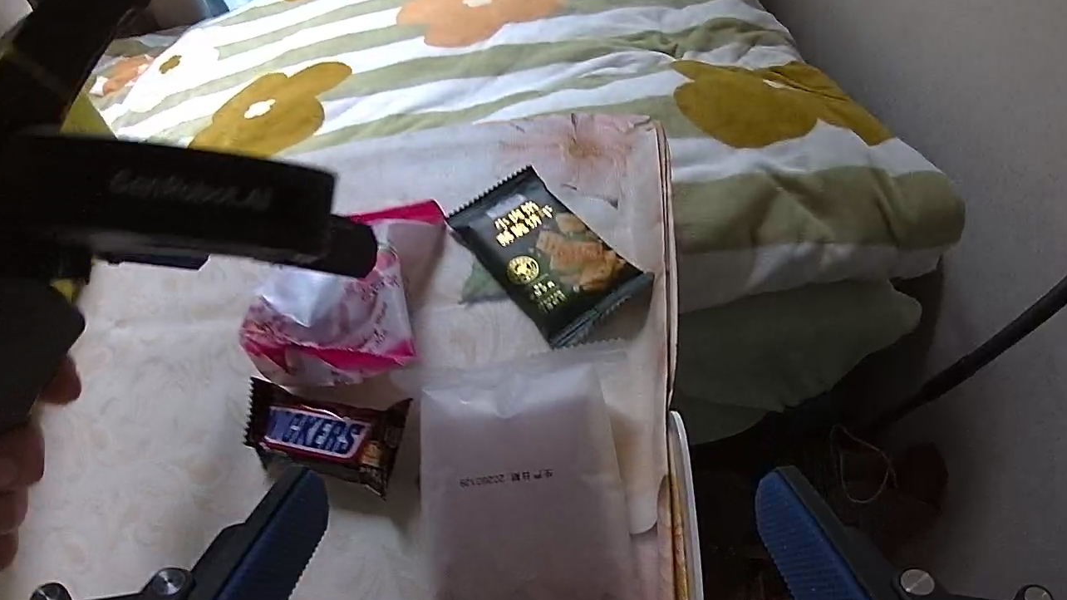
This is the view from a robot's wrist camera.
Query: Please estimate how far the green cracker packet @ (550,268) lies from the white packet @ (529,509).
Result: 10.9 cm
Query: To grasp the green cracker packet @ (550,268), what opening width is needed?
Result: 4.8 cm
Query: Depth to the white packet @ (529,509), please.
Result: 14.7 cm
